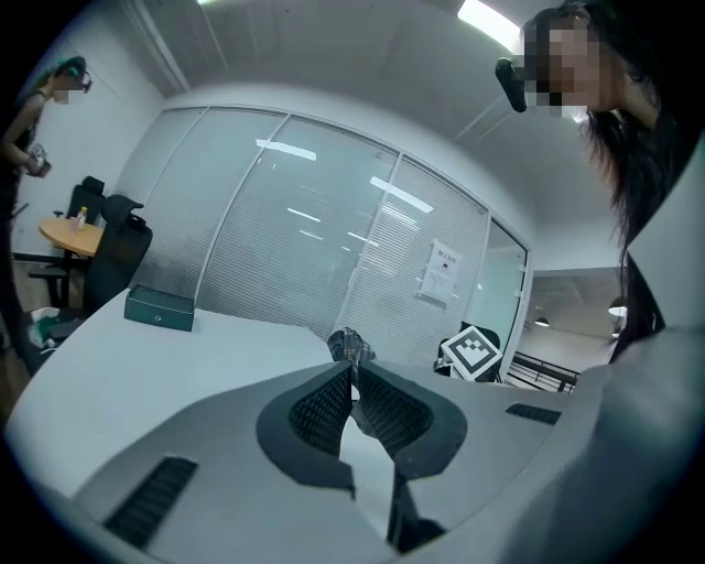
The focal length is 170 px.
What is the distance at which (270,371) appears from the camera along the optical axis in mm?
453

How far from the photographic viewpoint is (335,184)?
1.139 m

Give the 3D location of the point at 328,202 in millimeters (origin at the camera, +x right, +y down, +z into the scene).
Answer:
(-180, -575, 1131)

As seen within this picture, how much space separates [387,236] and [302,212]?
0.640 metres

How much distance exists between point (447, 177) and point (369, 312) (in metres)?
1.417

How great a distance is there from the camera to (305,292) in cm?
110.7

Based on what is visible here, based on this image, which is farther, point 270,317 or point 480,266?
point 480,266

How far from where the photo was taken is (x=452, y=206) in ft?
4.303

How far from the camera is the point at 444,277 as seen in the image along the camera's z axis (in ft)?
4.209

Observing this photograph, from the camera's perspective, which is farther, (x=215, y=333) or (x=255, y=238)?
(x=255, y=238)

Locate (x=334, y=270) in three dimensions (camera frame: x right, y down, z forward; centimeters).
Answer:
(-13.4, -7.5, 114.1)

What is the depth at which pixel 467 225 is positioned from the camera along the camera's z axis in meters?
1.341

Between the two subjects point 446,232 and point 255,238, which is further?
point 446,232

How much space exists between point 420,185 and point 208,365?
5.558 ft

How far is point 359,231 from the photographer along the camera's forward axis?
3.841ft

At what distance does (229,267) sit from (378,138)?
158.9 centimetres

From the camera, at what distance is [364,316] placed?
117.0 centimetres

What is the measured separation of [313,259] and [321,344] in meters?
0.563

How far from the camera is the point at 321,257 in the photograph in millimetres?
1125

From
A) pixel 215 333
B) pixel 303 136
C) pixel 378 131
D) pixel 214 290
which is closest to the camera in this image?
pixel 215 333

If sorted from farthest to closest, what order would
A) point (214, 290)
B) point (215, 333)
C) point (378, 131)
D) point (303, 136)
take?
point (378, 131) → point (303, 136) → point (214, 290) → point (215, 333)

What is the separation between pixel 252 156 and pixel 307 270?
3.415 ft

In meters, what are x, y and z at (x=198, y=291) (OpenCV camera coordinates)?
(-1.134, 0.074, 0.957)
